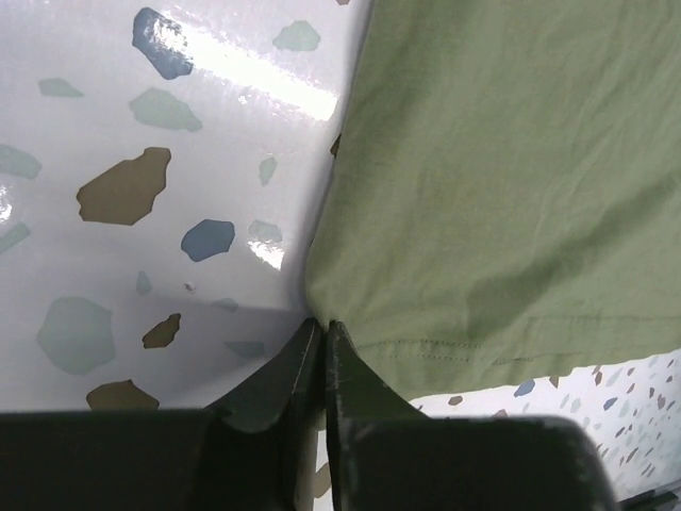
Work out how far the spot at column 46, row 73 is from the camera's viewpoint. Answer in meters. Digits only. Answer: 0.091
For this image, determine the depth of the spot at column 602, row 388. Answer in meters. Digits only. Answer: 0.309
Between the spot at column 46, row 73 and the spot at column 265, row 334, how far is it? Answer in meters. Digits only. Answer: 0.093
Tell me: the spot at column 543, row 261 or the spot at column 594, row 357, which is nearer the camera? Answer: spot at column 543, row 261
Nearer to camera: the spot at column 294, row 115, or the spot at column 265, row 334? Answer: spot at column 294, row 115
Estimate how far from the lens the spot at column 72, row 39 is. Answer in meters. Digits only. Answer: 0.091
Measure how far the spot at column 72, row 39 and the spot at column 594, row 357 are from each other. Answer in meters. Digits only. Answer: 0.306
